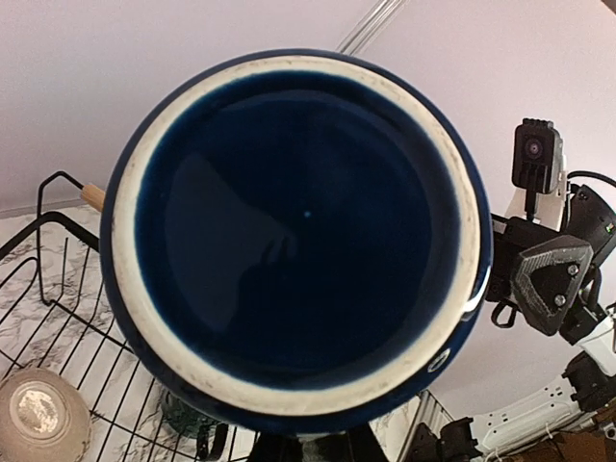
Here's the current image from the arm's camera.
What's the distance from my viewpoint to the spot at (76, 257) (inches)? around 15.5 inches
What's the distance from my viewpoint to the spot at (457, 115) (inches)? around 23.0 inches
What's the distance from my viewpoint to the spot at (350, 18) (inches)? around 23.0 inches
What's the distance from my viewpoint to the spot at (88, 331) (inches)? around 13.4 inches
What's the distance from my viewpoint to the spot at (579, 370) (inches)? around 15.3 inches
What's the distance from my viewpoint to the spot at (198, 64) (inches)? around 17.5 inches
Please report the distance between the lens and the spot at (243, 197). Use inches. around 2.6 inches
